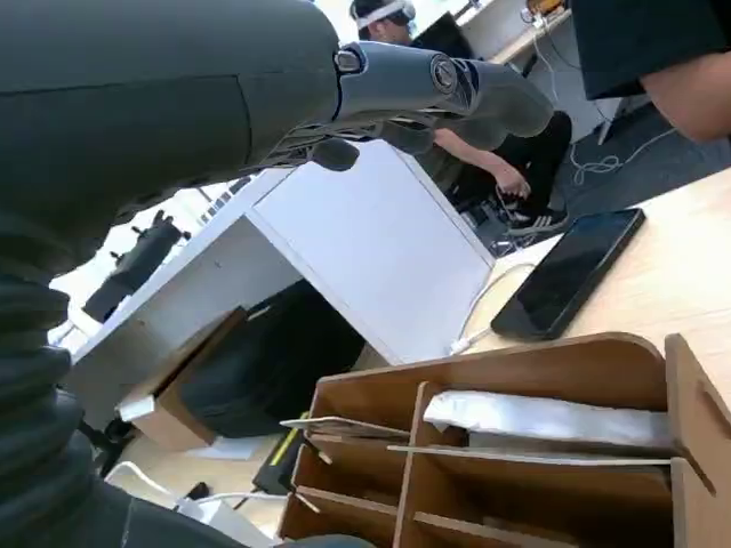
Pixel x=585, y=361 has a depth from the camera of 14.0 cm.
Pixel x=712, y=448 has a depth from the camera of 11.8 cm.
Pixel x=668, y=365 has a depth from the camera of 11.9 cm.
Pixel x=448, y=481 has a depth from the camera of 18.6 cm.
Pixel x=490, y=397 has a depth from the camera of 16.9 cm.
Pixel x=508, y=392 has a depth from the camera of 17.1 cm.
